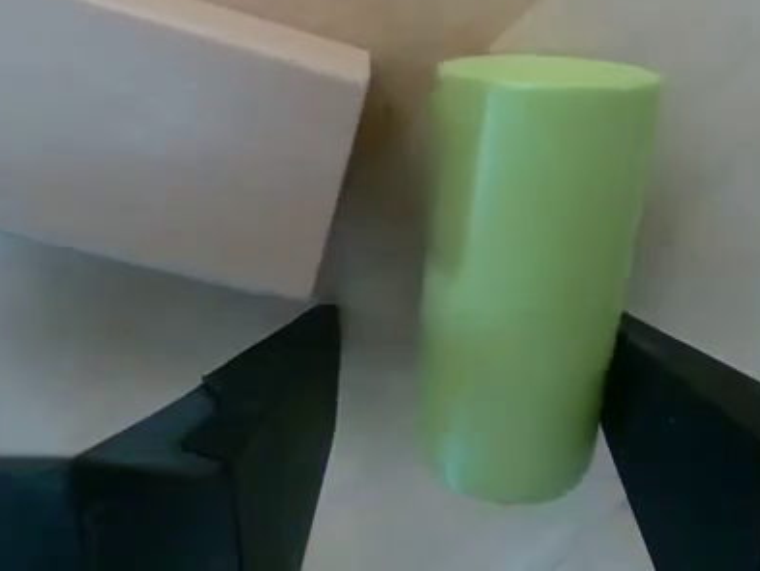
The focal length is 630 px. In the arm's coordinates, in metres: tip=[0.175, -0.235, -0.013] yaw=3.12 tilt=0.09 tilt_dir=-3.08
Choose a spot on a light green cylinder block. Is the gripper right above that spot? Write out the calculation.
Light green cylinder block: pixel (539, 280)
Spot straight below the gripper: (475, 338)
Error right in the picture ≈ 0.004 m
Error up in the picture ≈ 0.021 m
Picture right, in the arm's axes = (cos(yaw), sin(yaw)) = (cos(3.12), sin(3.12)) = (-1.000, 0.022)
Picture up, in the arm's axes = (-sin(yaw), cos(yaw)) = (-0.022, -1.000)
Move = error right × picture right + error up × picture up = 0.004 × (-1.000, 0.022) + 0.021 × (-0.022, -1.000) = (-0.004, -0.021) m
Goal = tip + move = (0.175, -0.235) + (-0.004, -0.021) = (0.171, -0.256) m
Distance to move = √((-0.004)² + (-0.021)²) = 0.021 m
Lined up (within 0.02 m)? 0.021 ≥ 0.02, so no
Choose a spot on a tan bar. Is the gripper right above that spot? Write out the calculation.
Tan bar: pixel (66, 128)
Spot straight below the gripper: (475, 338)
Error right in the picture ≈ -0.054 m
Error up in the picture ≈ 0.042 m
Picture right, in the arm's axes = (cos(yaw), sin(yaw)) = (cos(3.12), sin(3.12)) = (-1.000, 0.022)
Picture up, in the arm's axes = (-sin(yaw), cos(yaw)) = (-0.022, -1.000)
Move = error right × picture right + error up × picture up = -0.054 × (-1.000, 0.022) + 0.042 × (-0.022, -1.000) = (0.053, -0.043) m
Goal = tip + move = (0.175, -0.235) + (0.053, -0.043) = (0.228, -0.278) m
Distance to move = √(0.053² + (-0.043)²) = 0.068 m
Lined up (within 0.02 m)? 0.068 ≥ 0.02, so no
